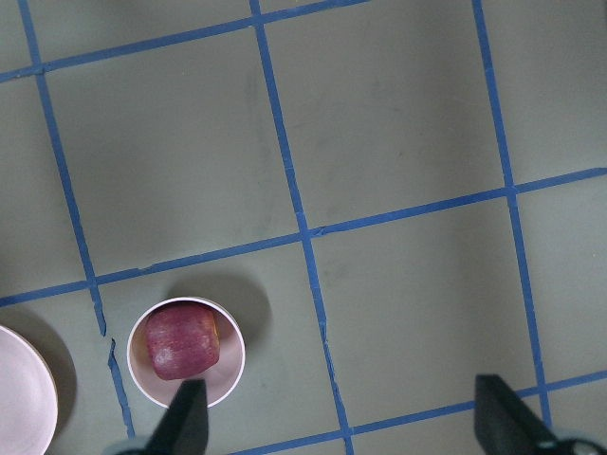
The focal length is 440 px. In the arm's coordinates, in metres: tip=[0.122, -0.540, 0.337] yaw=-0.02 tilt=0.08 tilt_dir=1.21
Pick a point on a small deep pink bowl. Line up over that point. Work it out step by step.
Small deep pink bowl: at (222, 376)
Spot straight below the gripper: (311, 272)
Error right in the picture ≈ -0.100 m
Error up in the picture ≈ -0.110 m
Picture right, in the arm's axes = (cos(yaw), sin(yaw)) = (cos(-0.02), sin(-0.02)) = (1.000, -0.020)
Picture up, in the arm's axes = (-sin(yaw), cos(yaw)) = (0.020, 1.000)
Move = error right × picture right + error up × picture up = -0.100 × (1.000, -0.020) + (-0.110) × (0.020, 1.000) = (-0.102, -0.108) m
Target = tip + move = (0.122, -0.540) + (-0.102, -0.108) = (0.020, -0.648) m
Length of the move = √((-0.102)² + (-0.108)²) = 0.149 m
Lined up to begin with (within 0.02 m)? 0.149 ≥ 0.02, so no
